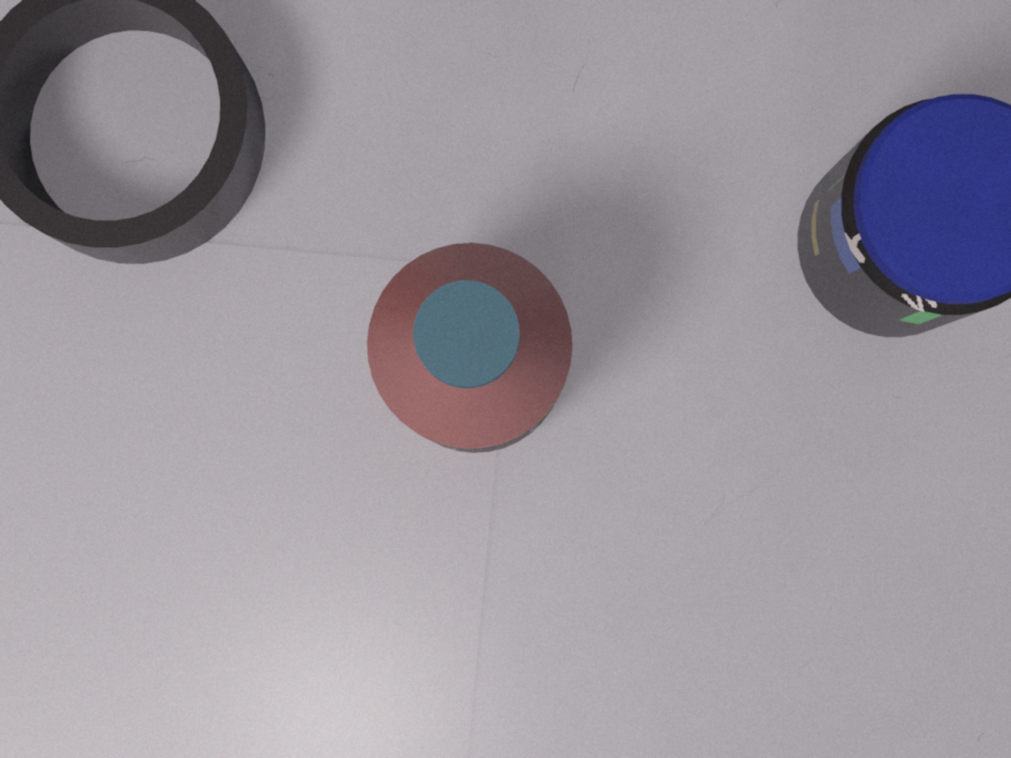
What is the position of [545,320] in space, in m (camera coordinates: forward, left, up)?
(0.573, -0.012, 0.018)

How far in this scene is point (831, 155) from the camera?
0.693 metres

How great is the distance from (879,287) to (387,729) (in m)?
0.236

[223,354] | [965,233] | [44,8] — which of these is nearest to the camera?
[965,233]

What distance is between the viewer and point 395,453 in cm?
68.6

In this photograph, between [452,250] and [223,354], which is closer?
[452,250]

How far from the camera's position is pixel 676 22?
2.282ft

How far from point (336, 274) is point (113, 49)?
4.56 inches

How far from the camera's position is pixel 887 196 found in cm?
57.5

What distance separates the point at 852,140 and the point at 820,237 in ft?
0.236

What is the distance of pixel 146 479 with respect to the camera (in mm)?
686

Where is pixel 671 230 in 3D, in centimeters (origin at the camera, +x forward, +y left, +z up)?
(69.1, -6.0, 5.4)

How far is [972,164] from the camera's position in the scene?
1.887 ft

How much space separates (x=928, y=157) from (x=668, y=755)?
0.777 feet

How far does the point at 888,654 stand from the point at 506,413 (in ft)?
0.645

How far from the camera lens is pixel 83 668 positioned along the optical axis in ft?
2.239

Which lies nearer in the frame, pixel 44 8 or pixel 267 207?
pixel 44 8

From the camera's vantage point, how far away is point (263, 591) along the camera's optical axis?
2.243 feet

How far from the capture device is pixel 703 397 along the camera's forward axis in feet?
2.257

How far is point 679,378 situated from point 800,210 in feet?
0.247

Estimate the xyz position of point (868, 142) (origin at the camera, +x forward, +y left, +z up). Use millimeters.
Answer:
(594, -112, 73)

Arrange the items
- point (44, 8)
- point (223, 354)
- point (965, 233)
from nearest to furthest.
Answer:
1. point (965, 233)
2. point (44, 8)
3. point (223, 354)
